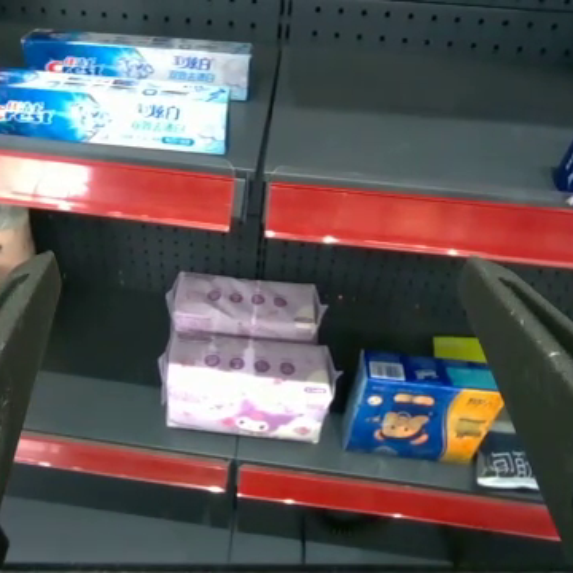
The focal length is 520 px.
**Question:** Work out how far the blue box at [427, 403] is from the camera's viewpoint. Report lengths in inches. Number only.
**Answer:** 23.1

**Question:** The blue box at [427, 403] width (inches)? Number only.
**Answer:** 6.5

